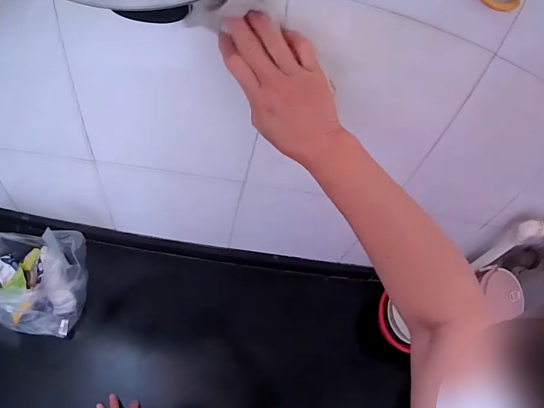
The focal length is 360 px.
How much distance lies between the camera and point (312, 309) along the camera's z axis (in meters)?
0.804

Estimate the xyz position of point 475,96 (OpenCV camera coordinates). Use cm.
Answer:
(39.7, -19.5, 59.3)

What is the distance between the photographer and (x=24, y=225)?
0.713m

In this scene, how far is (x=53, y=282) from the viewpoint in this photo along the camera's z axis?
58.7cm

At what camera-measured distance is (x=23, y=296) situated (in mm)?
548

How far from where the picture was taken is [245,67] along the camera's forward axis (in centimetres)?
32.0

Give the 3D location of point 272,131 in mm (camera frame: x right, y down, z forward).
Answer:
(1, -69, 345)

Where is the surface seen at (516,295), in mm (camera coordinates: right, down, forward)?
(544, 194, 639)

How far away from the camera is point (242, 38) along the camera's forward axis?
0.313 m

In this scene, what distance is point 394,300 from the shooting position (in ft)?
1.087

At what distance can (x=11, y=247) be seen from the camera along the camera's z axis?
2.064ft

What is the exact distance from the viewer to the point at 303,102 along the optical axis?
0.336 metres
